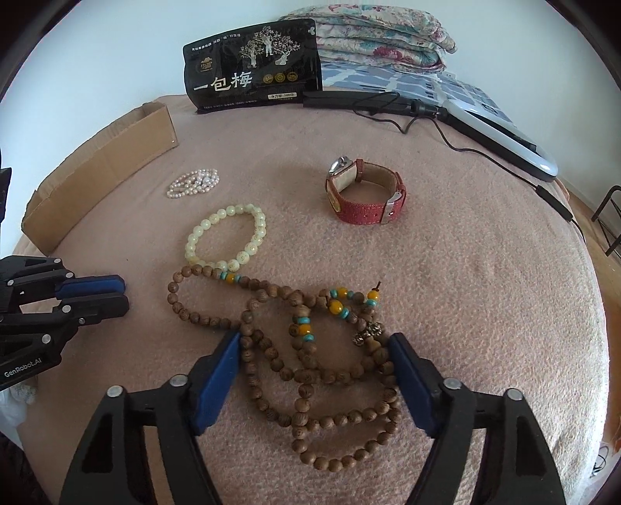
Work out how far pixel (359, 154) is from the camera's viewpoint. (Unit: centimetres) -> 21.2 centimetres
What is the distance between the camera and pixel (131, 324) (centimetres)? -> 11.9 centimetres
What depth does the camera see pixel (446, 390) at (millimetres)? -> 64 millimetres
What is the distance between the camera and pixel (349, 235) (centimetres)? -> 15.2 centimetres
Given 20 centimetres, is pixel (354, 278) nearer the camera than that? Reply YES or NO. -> YES
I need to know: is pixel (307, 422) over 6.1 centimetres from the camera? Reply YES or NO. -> YES
